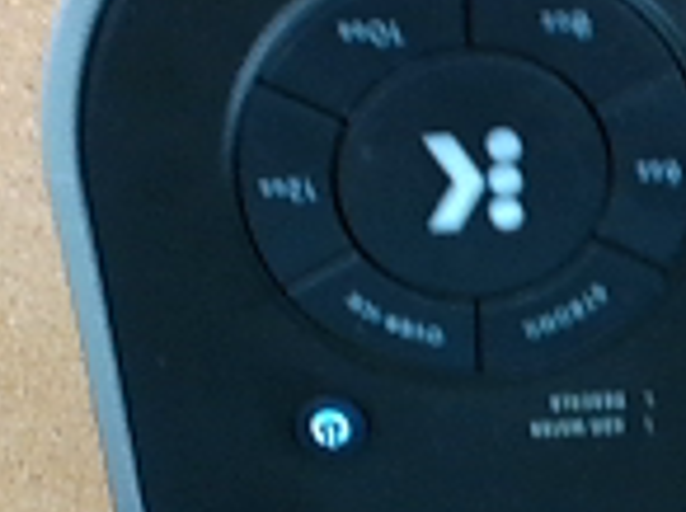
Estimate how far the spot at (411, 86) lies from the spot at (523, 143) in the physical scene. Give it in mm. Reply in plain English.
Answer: The distance from the spot at (523, 143) to the spot at (411, 86) is 18 millimeters.
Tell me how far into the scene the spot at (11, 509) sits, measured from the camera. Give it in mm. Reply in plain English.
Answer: Looking through the camera, the spot at (11, 509) is about 638 millimeters away.
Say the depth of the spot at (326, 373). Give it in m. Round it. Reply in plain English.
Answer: From where the picture was taken, the spot at (326, 373) is about 0.22 meters away.
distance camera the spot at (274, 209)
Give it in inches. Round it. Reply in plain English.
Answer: From the lens, the spot at (274, 209) is about 8 inches away.
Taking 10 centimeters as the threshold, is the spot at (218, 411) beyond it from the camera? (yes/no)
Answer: Yes
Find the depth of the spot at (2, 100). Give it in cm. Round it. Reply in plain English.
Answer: The spot at (2, 100) has a depth from the camera of 54 centimeters.
